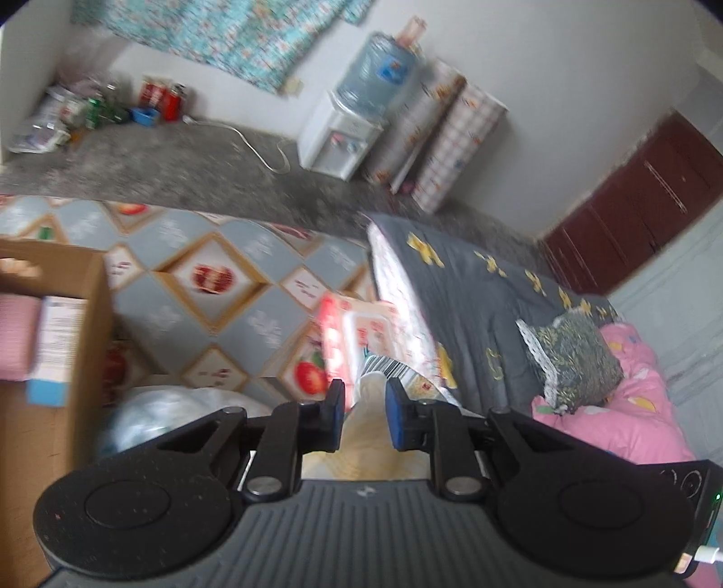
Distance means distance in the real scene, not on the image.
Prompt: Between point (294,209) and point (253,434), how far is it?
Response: 1.35 meters

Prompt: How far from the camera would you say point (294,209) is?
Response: 1.34 meters

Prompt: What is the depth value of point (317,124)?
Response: 1.45 meters

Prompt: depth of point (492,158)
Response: 1.91 meters

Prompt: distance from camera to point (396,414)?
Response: 0.11 meters

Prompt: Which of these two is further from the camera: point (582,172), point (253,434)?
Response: point (582,172)

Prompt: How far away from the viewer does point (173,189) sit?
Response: 1.07 meters

